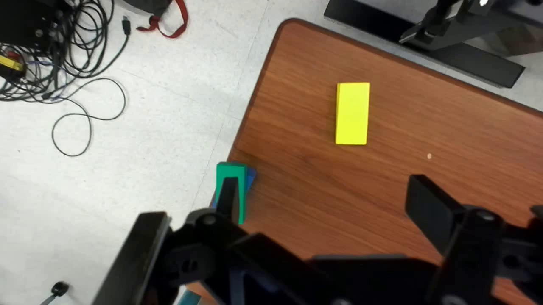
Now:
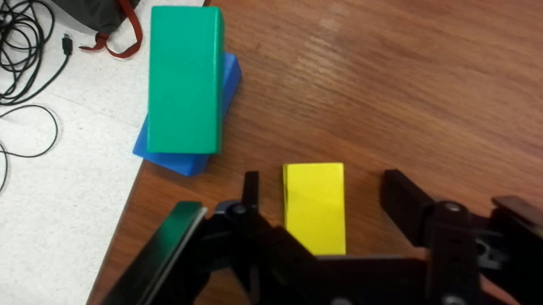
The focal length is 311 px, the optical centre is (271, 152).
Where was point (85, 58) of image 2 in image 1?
[142, 37]
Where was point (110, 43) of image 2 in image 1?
[161, 23]
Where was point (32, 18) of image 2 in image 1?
[95, 1]
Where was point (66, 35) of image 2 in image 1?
[125, 17]
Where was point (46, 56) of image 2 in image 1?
[109, 35]
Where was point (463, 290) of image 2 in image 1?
on the gripper
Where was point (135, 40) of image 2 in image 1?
[182, 21]
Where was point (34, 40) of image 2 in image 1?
[100, 21]
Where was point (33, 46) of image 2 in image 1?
[99, 27]
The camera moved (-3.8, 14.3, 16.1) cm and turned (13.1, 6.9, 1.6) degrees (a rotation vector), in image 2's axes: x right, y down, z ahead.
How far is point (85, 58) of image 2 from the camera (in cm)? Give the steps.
In image 1: (142, 37)
Lens distortion: small
Corrected for the turn = (142, 37) rotated by (-13.1, -6.9, -1.6) degrees = (102, 113)
Disparity in y = 113 - 58 = 55 px
Pixels from centre = 113 - 152 = -39 px
Depth = (focal length × move down - pixels from centre × move ahead) / disparity = (311 × 14.3 - (-39) × 16.1) / 55 = (4447.3 - (-627.9)) / 55 = 5075.2 / 55 = 92.3 cm
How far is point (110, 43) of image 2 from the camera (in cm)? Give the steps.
In image 1: (161, 23)
Lens distortion: small
Corrected for the turn = (161, 23) rotated by (-13.1, -6.9, -1.6) degrees = (123, 100)
Disparity in y = 100 - 43 = 57 px
Pixels from centre = 100 - 152 = -52 px
Depth = (focal length × move down - pixels from centre × move ahead) / disparity = (311 × 14.3 - (-52) × 16.1) / 57 = (4447.3 - (-837.2)) / 57 = 5284.5 / 57 = 92.7 cm
